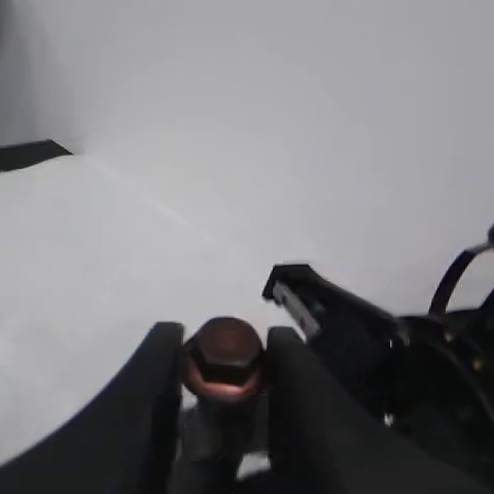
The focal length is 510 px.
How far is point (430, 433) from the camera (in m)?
0.16
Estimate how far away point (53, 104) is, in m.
0.81
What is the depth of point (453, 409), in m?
0.16
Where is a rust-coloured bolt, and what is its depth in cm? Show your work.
Position in the image: (224, 350)
Opposite edges: (223, 317), (223, 401)
Size in the image = 401 - 317 = 84 px
Real size ≈ 1.7 cm
Depth = focal length · real size / size in the image = 510 · 1.7 / 84 = 10.3 cm
